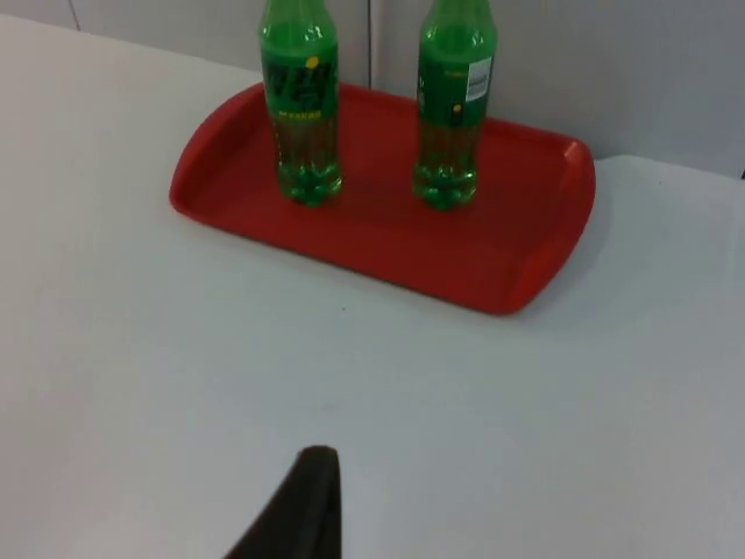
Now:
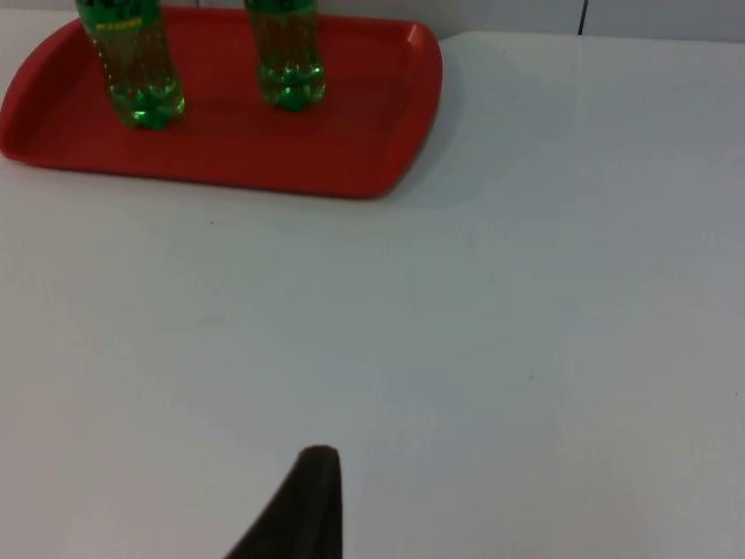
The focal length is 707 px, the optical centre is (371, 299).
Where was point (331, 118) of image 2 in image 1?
[474, 222]
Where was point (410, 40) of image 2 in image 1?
[567, 155]
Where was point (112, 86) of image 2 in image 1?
[280, 162]
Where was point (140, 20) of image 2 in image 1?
[319, 113]
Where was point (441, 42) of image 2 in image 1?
[597, 162]
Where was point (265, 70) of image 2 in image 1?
[420, 167]
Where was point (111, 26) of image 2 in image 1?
[292, 114]
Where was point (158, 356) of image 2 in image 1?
[274, 436]
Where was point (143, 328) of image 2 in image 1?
[265, 405]
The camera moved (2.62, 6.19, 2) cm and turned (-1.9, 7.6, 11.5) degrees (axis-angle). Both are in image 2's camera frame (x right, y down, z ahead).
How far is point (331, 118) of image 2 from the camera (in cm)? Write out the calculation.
Match in image 1: (474, 222)
Lens distortion: small
Corrected for the turn = (474, 222) rotated by (1.9, -7.6, -11.5) degrees = (361, 190)
Parallax in y = 190 - 118 = 72 px
Pixels from centre = 190 - 299 = -109 px
Depth = (focal length * move down - pixels from centre * move ahead) / parallax = (707 * 6.19 - (-109) * 2) / 72 = (4376.33 - (-218)) / 72 = 4594.33 / 72 = 63.8 cm
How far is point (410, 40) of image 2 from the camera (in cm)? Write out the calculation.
Match in image 1: (567, 155)
Lens distortion: small
Corrected for the turn = (567, 155) rotated by (1.9, -7.6, -11.5) degrees = (437, 108)
Parallax in y = 108 - 40 = 68 px
Pixels from centre = 108 - 299 = -191 px
Depth = (focal length * move down - pixels from centre * move ahead) / parallax = (707 * 6.19 - (-191) * 2) / 68 = (4376.33 - (-382)) / 68 = 4758.33 / 68 = 70.0 cm
